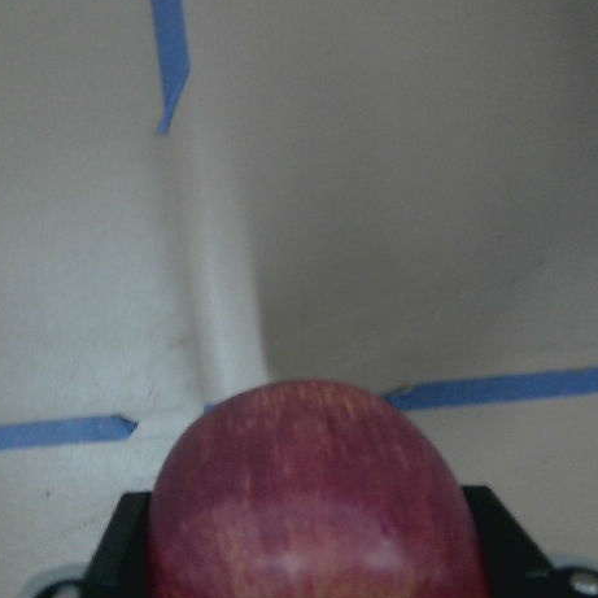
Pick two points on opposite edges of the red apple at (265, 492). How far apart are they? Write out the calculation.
True size ≈ 6.8 cm
Edge pixels: (153, 492), (461, 492)
Apparent size = 461 − 153 = 308 px
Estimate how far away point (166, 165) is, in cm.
20.0
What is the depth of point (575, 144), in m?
0.190
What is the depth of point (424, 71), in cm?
18.9
